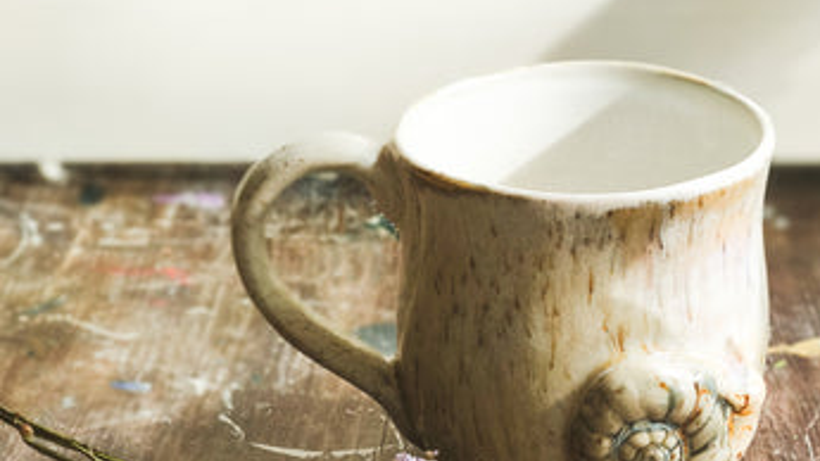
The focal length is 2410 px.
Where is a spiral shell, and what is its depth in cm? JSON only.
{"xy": [650, 431], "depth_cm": 52.0}
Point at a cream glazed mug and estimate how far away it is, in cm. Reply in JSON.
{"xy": [557, 281], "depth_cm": 51.9}
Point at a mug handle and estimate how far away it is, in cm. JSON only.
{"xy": [274, 286], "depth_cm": 55.8}
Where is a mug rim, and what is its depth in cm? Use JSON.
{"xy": [597, 196], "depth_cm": 50.9}
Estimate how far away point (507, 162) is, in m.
0.593
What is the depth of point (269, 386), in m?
0.629
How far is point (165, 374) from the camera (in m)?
0.637
